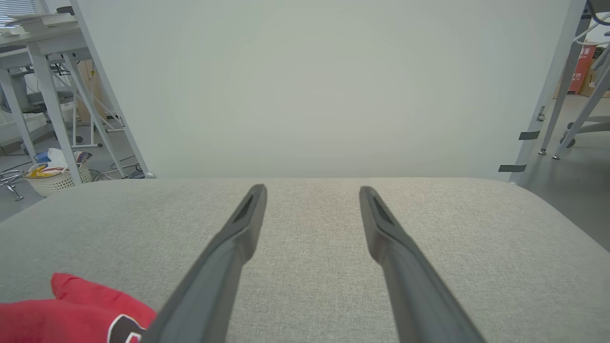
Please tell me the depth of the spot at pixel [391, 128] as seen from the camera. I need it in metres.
0.622 metres
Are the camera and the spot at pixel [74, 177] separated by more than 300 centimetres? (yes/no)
No
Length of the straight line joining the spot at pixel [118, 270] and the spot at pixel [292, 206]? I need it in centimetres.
25.5 centimetres
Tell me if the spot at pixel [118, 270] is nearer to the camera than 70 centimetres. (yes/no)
Yes
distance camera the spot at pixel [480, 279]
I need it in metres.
0.253 metres
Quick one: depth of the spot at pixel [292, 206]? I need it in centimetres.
39.5 centimetres
